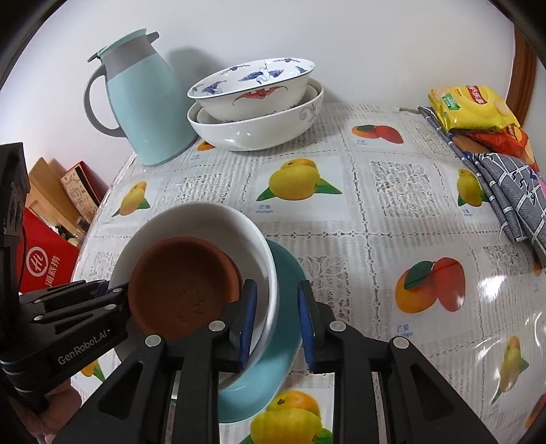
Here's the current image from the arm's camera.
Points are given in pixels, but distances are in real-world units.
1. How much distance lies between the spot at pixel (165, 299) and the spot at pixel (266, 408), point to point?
111 mm
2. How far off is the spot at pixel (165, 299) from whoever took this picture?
119 mm
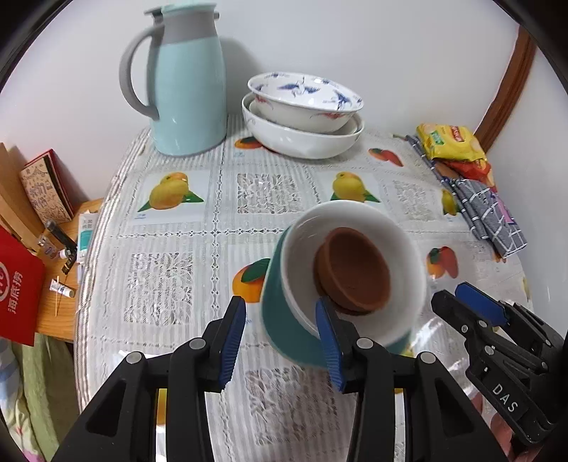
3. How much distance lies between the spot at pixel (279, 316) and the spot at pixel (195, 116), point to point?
278 mm
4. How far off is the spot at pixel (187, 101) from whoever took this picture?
224 mm
